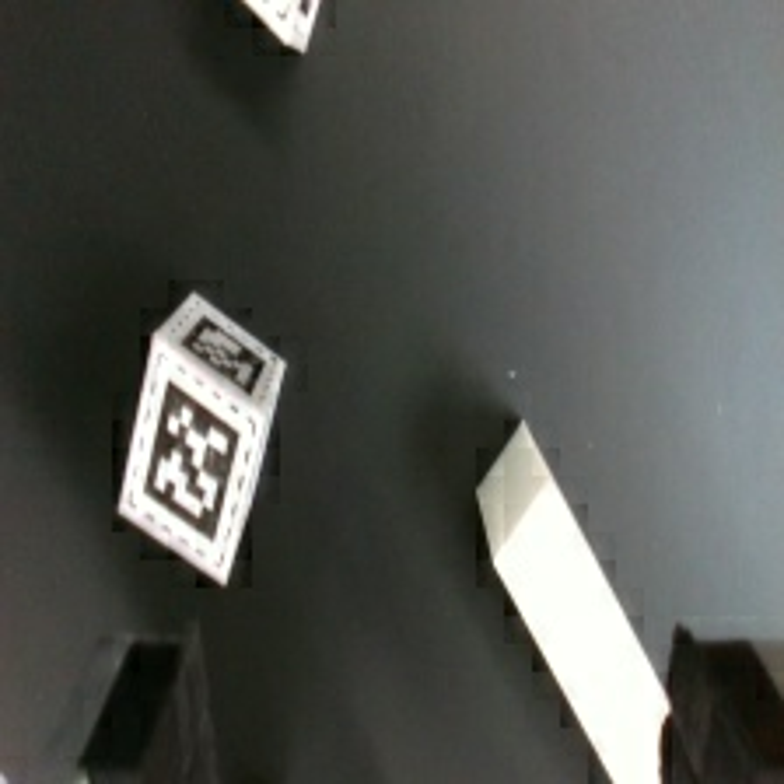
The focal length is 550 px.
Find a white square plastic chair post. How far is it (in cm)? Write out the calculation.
Pixel: (211, 390)
Edges: (139, 422), (264, 453)
Apparent span = √((264 - 139)² + (453 - 422)²) = 129 px
Actual span ≈ 3.3 cm
Distance = focal length · actual span / apparent span = 550 · 3.3 / 129 = 14.1 cm
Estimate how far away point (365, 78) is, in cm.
16.2
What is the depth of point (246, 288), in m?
0.171
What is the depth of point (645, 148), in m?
0.167
